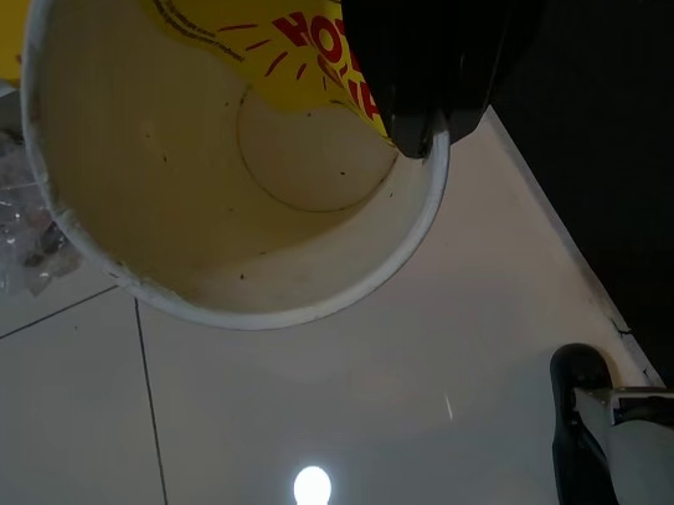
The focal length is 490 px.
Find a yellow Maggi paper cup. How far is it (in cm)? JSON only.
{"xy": [242, 214], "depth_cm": 15.4}
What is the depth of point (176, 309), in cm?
9.7
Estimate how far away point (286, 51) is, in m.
0.14
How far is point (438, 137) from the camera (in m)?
0.09
